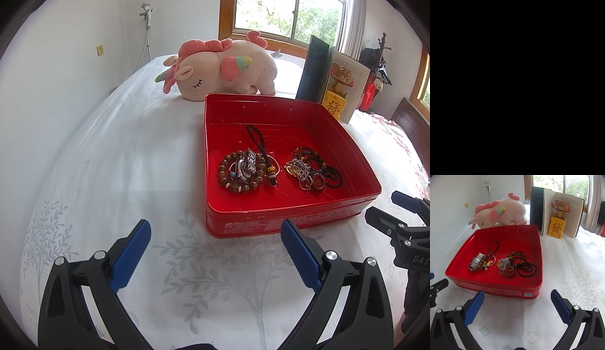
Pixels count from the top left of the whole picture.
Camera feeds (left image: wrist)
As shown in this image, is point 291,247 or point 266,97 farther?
point 266,97

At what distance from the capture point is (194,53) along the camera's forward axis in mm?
293

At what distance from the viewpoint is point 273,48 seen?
1308mm

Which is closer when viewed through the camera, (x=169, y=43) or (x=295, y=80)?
(x=295, y=80)

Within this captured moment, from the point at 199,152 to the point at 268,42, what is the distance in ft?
5.94

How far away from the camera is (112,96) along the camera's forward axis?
457 millimetres

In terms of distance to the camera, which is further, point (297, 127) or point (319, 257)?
point (297, 127)

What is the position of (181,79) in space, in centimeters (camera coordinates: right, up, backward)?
(-7.1, 20.4, -29.9)

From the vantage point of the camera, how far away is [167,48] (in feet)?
4.06

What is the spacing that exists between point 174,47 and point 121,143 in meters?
1.58

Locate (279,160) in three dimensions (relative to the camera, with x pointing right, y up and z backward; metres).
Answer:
(0.108, 0.029, -0.264)

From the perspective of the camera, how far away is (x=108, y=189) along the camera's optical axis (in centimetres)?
22.5

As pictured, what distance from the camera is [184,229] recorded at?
0.626 feet

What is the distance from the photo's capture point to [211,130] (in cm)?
30.8

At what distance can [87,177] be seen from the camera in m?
0.24

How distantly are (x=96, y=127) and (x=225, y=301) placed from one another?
462mm

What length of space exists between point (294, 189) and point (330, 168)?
0.10 metres
